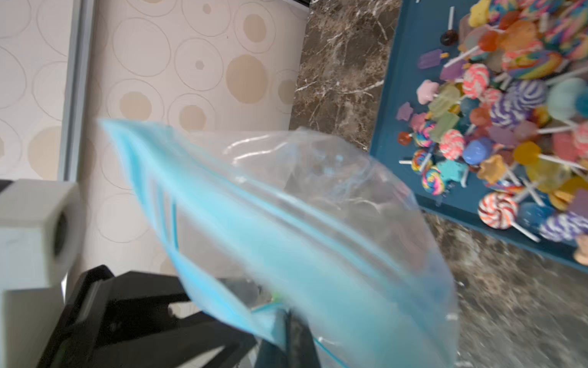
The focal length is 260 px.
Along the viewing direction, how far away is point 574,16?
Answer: 16.1 cm.
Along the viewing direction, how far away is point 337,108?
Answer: 44.1 cm.
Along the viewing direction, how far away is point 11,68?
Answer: 42.5 cm.
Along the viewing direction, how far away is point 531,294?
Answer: 20.4 cm.
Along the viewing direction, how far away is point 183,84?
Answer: 55.0 cm.
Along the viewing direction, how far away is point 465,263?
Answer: 24.7 cm.
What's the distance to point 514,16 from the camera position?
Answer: 20.1 cm.
